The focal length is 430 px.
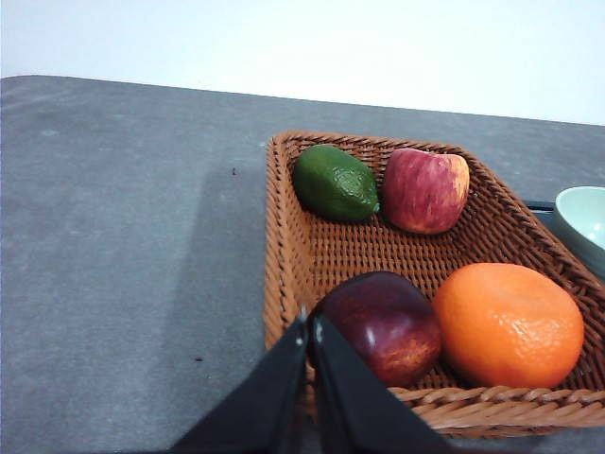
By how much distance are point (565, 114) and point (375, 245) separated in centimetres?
61.4

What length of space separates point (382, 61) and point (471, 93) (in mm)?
168

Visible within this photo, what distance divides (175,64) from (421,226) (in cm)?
49.4

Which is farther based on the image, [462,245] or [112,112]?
[112,112]

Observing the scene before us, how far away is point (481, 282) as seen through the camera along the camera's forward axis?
0.769 feet

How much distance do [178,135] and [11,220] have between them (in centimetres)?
22.2

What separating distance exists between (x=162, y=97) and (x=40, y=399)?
1.656ft

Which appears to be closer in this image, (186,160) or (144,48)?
(186,160)

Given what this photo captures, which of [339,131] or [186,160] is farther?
[339,131]

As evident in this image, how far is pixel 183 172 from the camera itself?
0.444 metres

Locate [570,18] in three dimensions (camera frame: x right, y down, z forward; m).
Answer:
(0.401, -0.326, 0.674)

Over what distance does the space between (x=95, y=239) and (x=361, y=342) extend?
24.1 cm

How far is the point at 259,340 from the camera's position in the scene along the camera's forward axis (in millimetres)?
270

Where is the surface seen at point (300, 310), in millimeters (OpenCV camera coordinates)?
(-7, 42, 215)

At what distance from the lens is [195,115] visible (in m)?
0.587

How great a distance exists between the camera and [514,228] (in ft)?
1.063

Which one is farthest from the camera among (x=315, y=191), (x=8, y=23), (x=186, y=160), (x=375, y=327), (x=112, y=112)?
(x=8, y=23)

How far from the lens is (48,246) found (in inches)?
12.67

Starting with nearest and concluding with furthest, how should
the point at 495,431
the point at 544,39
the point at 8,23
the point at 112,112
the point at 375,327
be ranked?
the point at 375,327 < the point at 495,431 < the point at 112,112 < the point at 8,23 < the point at 544,39

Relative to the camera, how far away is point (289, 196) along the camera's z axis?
327mm

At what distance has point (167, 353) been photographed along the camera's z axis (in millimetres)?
255

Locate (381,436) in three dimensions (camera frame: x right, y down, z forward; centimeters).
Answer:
(1.1, 3.5, 7.1)

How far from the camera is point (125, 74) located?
657 millimetres
